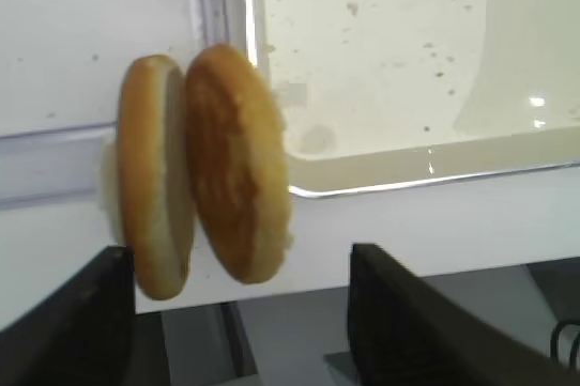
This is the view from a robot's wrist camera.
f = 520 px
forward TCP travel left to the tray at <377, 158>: 12.9 cm
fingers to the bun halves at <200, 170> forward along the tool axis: 9.0 cm
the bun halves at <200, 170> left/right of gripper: left
